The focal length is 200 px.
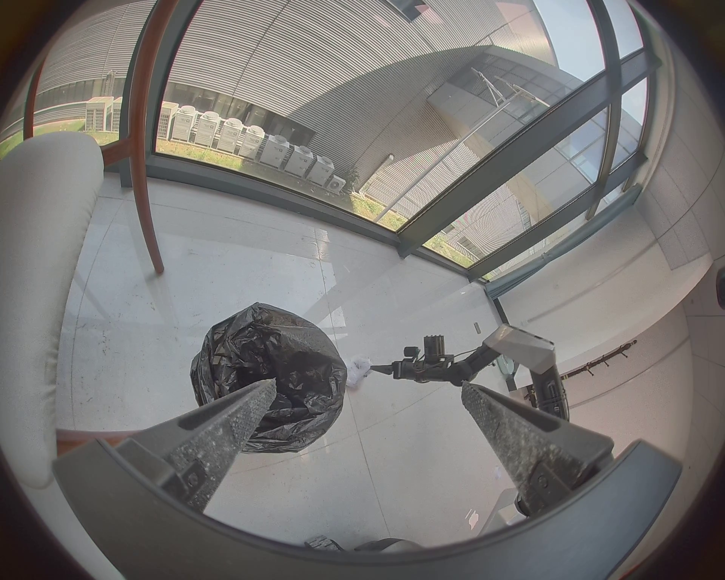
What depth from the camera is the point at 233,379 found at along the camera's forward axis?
0.811ft

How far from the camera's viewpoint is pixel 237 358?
0.26 metres

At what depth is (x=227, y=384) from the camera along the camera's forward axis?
0.754ft

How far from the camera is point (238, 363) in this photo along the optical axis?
265 millimetres

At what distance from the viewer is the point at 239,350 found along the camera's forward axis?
27.0cm

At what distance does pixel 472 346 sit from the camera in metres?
1.58
